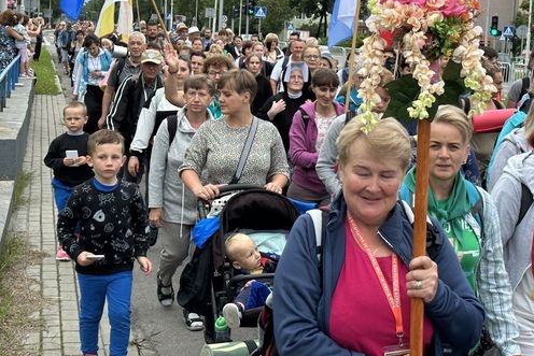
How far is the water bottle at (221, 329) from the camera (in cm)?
465.6
